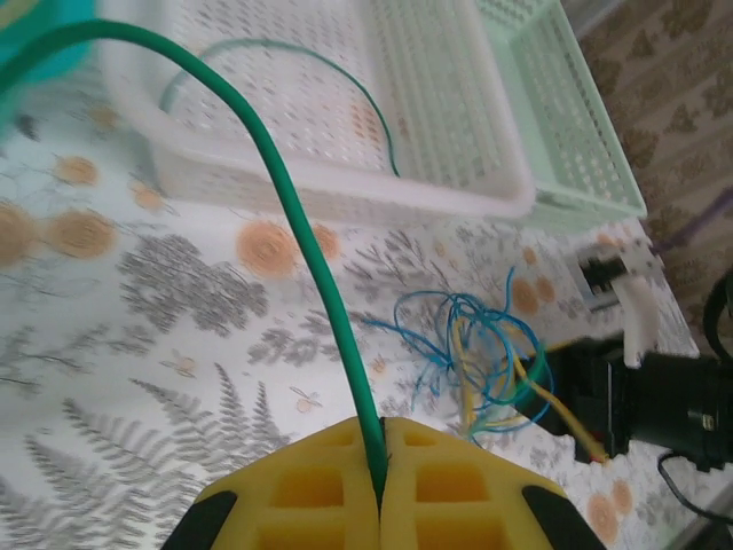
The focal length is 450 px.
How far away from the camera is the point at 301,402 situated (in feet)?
0.892

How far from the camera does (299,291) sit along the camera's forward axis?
0.301 metres

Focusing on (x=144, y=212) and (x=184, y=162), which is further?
(x=144, y=212)

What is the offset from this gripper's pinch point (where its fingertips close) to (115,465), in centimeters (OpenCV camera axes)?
(-12.3, 5.6, 11.6)

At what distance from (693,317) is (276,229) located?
657mm

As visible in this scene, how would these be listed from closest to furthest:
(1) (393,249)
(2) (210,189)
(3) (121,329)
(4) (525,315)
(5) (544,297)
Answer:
1. (3) (121,329)
2. (2) (210,189)
3. (1) (393,249)
4. (4) (525,315)
5. (5) (544,297)

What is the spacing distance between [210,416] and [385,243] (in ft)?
0.610

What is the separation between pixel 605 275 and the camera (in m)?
0.272

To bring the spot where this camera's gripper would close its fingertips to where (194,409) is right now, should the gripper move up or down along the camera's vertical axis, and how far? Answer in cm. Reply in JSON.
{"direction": "down", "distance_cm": 3.7}

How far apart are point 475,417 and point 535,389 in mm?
63

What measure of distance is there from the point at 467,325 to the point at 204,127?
252 millimetres

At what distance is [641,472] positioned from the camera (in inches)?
17.11

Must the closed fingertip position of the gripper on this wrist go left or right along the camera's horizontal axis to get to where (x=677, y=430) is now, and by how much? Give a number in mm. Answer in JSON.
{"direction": "right", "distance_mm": 168}

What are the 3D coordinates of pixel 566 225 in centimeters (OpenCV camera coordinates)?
(21.0, -5.4, 47.6)

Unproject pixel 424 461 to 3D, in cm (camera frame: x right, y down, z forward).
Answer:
(0.9, 3.0, 7.2)

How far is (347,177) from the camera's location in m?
0.217

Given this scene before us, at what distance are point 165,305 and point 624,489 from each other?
0.427 metres

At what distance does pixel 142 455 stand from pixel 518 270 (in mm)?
358

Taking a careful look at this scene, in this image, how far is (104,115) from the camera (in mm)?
271

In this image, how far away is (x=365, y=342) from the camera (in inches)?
12.37

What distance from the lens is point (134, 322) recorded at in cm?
23.7

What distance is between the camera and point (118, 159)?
26.5cm

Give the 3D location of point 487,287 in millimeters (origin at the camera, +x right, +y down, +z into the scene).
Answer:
(107, 10, 410)

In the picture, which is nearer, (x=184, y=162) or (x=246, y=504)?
(x=246, y=504)

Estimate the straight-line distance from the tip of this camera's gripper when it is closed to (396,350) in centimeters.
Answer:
23.4

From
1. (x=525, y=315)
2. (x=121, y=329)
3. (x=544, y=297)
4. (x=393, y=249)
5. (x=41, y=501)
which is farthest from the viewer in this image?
(x=544, y=297)
